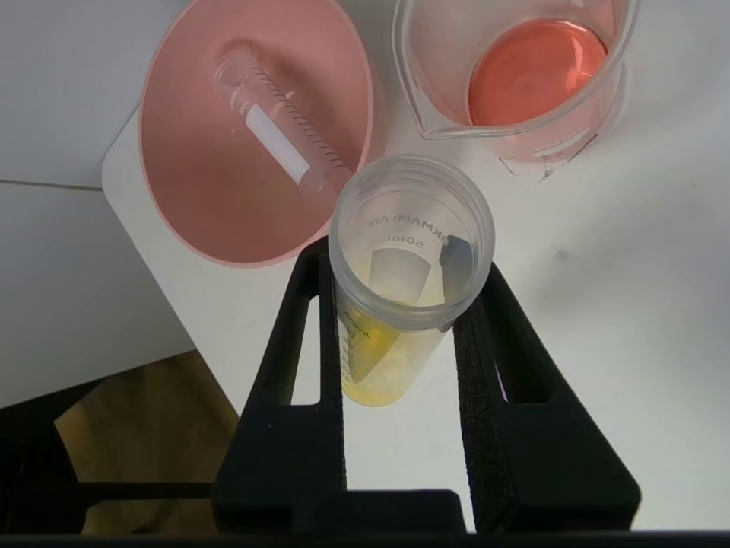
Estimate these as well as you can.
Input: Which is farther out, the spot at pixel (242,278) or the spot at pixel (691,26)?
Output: spot at pixel (242,278)
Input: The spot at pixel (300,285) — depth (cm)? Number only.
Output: 11.3
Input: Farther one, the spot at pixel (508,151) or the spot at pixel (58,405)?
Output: spot at pixel (58,405)
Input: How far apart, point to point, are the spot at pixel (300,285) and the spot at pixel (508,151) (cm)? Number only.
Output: 17.2
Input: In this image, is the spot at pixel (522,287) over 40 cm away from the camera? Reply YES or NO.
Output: NO
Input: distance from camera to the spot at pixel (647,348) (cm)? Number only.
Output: 25.0
